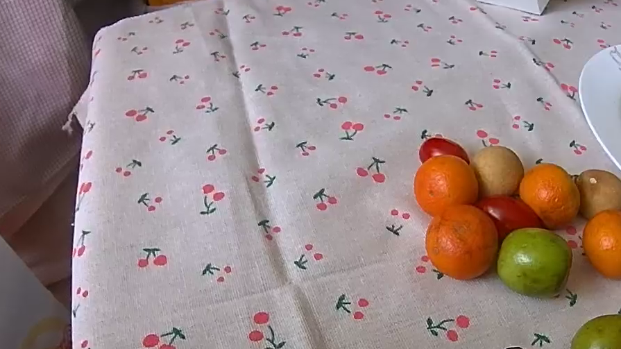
**Question:** Given a maximum jaw aperture of 0.6 inches, is the orange at pixel 461,240 too wide to be grasped between the jaws? Write 1 for yes and 0 for no.
**Answer:** 1

**Question:** Tell me the move, in the camera's own directions (left/right, up/down, forward/back), that brings the orange at pixel 461,240 to where the green fruit at pixel 534,259 is. (in inches)
**Answer:** 1.1 inches right, 0.3 inches down and 0.4 inches back

**Question:** The location of the green fruit at pixel 534,259: how do I move the cherry tomato at pixel 511,215 there, using the camera's left/right, up/down and forward/back? (in inches)
**Answer:** 0.0 inches right, 0.7 inches down and 1.0 inches back

